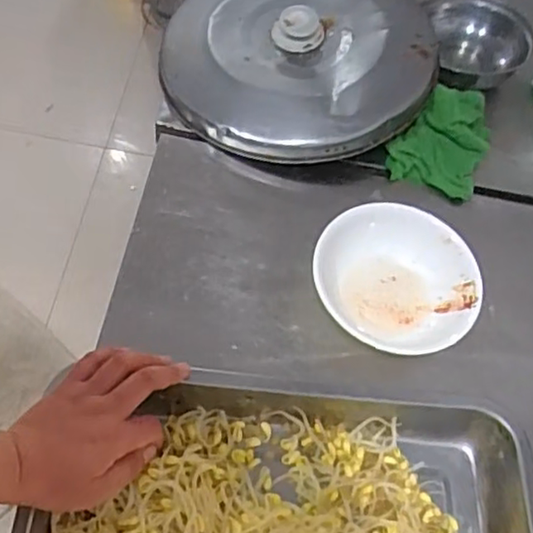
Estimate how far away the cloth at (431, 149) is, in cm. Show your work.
Edges: (481, 92), (447, 197)
True size ≈ 12.5 cm
Apparent size = √((481 − 447)² + (197 − 92)²) = 110 px
Focal length ≈ 640 px
Distance from the camera = focal length × true size ÷ apparent size = 640 × 12.5 ÷ 110 = 72.7 cm
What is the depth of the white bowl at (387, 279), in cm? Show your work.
Edges: (312, 277), (482, 277)
True size ≈ 16.0 cm
Apparent size = 482 − 312 = 170 px
Distance from the camera = focal length × true size ÷ apparent size = 640 × 16.0 ÷ 170 = 60.2 cm
